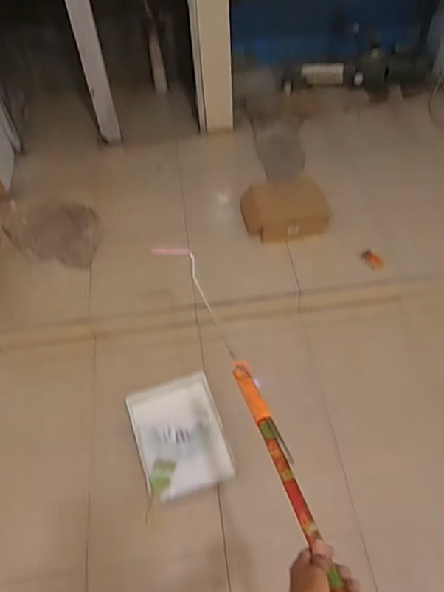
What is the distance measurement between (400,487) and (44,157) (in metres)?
2.13

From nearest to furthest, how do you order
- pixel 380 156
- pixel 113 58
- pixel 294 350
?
pixel 294 350 < pixel 380 156 < pixel 113 58

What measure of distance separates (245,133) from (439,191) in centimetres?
97.1

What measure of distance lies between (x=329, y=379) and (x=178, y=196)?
1.00 metres

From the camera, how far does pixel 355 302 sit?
1.79 m

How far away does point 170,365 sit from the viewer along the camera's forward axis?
1689 millimetres

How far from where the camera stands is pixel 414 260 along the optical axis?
185.2 centimetres

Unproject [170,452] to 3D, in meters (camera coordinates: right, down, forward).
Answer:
(-0.162, 0.494, 1.485)

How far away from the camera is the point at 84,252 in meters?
1.95

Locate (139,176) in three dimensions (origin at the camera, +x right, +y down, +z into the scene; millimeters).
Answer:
(-389, -562, 2201)

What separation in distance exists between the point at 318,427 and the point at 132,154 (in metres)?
1.58

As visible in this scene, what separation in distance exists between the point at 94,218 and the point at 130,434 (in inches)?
37.36

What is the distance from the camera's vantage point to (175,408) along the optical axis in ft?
5.11

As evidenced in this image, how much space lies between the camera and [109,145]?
2380mm

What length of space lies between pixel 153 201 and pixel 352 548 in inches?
58.43

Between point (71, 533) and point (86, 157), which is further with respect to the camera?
point (86, 157)

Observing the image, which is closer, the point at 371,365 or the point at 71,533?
the point at 71,533

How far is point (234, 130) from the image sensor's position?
7.839 feet

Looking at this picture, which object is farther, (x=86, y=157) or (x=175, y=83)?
(x=175, y=83)

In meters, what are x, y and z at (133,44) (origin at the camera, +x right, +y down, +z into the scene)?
(-0.469, -1.335, 2.490)

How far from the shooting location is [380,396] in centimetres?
172.4

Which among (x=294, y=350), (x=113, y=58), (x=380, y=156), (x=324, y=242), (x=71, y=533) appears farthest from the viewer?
(x=113, y=58)

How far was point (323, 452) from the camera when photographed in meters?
1.50
